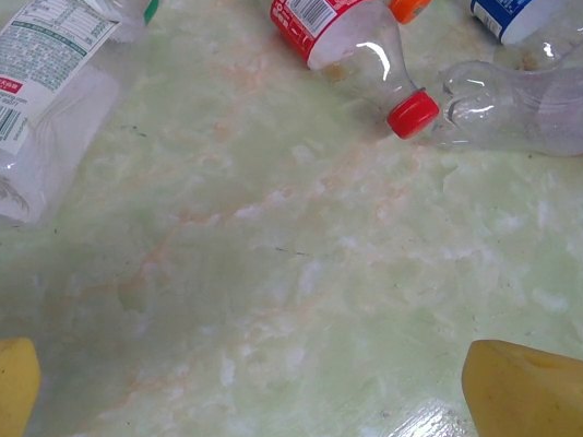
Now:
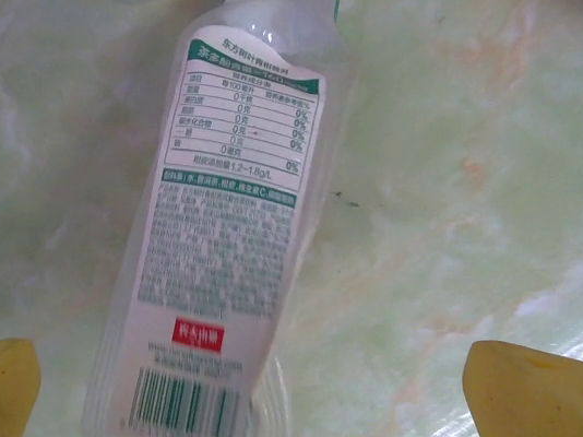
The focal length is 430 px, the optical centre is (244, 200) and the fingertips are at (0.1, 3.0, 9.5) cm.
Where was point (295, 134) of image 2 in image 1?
[95, 30]
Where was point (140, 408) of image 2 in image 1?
out of view
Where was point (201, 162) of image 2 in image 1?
[37, 21]
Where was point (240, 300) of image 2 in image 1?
[37, 76]
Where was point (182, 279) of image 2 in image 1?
[6, 61]
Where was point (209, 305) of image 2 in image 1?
[17, 73]
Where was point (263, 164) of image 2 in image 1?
[72, 32]
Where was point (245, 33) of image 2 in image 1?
out of view
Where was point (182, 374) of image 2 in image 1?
out of view
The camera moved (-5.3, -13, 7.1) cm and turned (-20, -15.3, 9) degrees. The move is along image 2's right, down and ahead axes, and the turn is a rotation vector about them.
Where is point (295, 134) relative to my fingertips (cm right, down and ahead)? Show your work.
Match in image 1: (95, 30)
Lens distortion: small
Corrected for the turn = (95, 30) rotated by (20, 15.3, -9) degrees = (157, -136)
Disparity in y = -136 − 134 = -270 px
Pixels from centre = -136 − 200 = -336 px
Depth = (focal length × move down − pixels from centre × move ahead) / disparity = (430 × (-13) − (-336) × 7.1) / (-270) = (-5590 − (-2385.6)) / (-270) = -3204.4 / (-270) = 11.9 cm
Right of the camera = (x − centre x) × depth / focal length = (295 − 244) × 11.9 / 430 = 1.4 cm
Down from the camera = (y − centre y) × depth / focal length = (134 − 200) × 11.9 / 430 = -1.8 cm
Offset = (right, down, depth) − fingertips = (1.4, -1.8, 11.9) − (0.1, 3.0, 9.5) = (1.3, -4.8, 2.4) cm
If I closed now, would that point be between the fingertips? no
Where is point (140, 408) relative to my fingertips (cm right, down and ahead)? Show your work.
Match in image 1: out of view, so can't triangulate
Depth ≈ 10.2 cm
Right of the camera = (x − centre x) × depth / focal length = (140 − 244) × 10.2 / 430 = -2.5 cm
Down from the camera = (y − centre y) × depth / focal length = (408 − 200) × 10.2 / 430 = 4.9 cm
Offset = (right, down, depth) − fingertips = (-2.5, 4.9, 10.2) − (0.1, 3.0, 9.5) = (-2.6, 1.9, 0.7) cm
If I closed now, would that point be between the fingertips? no
